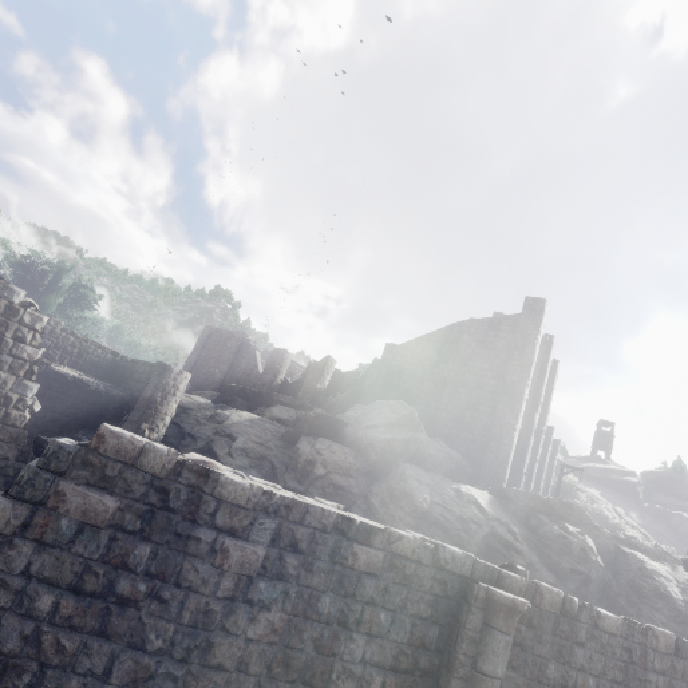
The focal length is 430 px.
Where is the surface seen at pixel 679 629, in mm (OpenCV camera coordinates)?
(12965, 11055, 16314)

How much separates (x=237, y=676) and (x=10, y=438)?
11396 mm

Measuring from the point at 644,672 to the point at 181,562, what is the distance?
992 centimetres

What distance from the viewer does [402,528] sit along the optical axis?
1736cm

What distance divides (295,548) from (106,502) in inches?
109

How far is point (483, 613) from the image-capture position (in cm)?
740

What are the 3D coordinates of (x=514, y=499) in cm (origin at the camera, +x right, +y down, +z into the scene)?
(817, 747, 2028)

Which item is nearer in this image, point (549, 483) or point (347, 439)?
point (347, 439)

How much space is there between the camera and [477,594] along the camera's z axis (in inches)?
292

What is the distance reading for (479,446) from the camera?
25680 mm

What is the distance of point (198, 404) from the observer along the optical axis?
27.4m

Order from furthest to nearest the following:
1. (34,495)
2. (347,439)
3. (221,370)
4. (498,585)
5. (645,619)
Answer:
1. (221,370)
2. (347,439)
3. (645,619)
4. (498,585)
5. (34,495)

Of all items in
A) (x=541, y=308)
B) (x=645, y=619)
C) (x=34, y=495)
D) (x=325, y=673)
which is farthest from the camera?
(x=541, y=308)

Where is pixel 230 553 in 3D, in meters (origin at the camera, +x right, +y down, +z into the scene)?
(-1.63, 3.06, 6.34)

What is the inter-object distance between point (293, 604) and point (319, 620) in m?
0.51

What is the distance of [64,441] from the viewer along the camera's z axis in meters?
6.13

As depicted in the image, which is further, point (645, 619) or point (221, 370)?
point (221, 370)

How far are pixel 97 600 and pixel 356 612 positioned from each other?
12.4 feet

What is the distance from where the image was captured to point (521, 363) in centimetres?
2643

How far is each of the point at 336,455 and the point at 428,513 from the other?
4859 mm

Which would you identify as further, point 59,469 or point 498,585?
point 498,585

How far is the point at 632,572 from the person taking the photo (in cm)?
1826

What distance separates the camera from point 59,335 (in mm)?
22355
